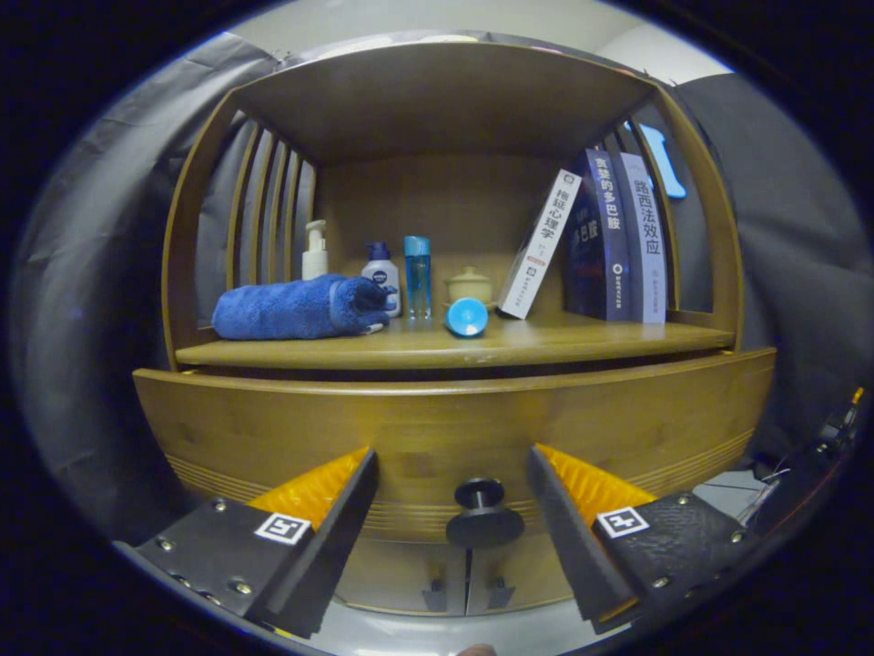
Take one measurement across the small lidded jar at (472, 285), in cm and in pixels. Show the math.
True size ≈ 7.4 cm
Edges: (444, 281), (493, 289)
Size in pixels = √((493 - 444)² + (289 - 281)²) = 50 px
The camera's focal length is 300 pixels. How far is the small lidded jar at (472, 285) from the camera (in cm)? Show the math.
Distance = focal length · true size / size in pixels = 300 · 7.4 / 50 = 44.4 cm
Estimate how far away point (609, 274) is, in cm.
32.0
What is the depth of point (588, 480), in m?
0.10
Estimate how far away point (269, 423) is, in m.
0.14
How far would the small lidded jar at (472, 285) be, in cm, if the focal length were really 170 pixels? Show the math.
Distance = focal length · true size / size in pixels = 170 · 7.4 / 50 = 25.2 cm
